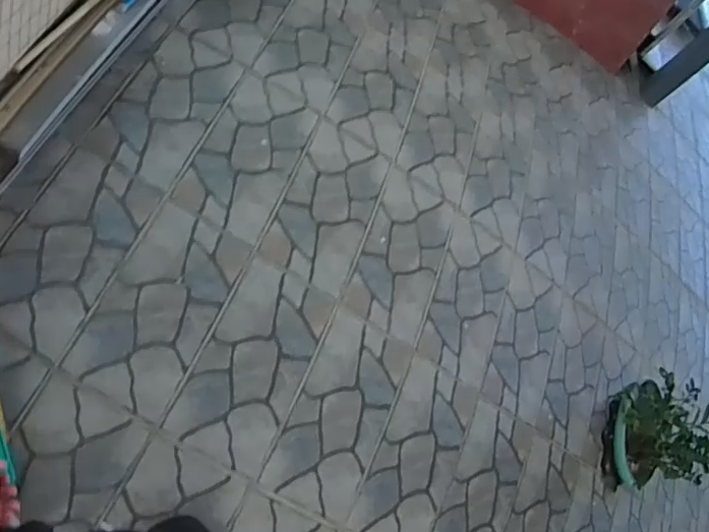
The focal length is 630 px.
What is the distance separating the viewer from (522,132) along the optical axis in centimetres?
276.0

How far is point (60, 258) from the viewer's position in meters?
1.538

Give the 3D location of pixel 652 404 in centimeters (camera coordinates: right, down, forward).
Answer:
(118.6, 53.1, 218.7)

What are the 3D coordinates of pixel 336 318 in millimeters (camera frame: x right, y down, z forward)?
(-51, 156, 1902)

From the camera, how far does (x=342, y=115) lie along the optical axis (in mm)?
2240

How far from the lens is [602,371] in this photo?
8.094 ft

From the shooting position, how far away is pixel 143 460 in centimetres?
146.6

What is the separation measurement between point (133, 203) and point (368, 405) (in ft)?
3.014

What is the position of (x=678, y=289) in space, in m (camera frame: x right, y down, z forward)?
(1.792, 0.163, 3.064)

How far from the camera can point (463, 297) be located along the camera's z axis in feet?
7.192

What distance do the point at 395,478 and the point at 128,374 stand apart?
2.784 ft

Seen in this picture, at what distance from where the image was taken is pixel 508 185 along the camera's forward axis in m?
2.558

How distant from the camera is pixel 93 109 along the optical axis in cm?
175.0

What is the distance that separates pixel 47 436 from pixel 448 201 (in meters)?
1.593

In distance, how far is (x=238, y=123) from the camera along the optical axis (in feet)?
6.454
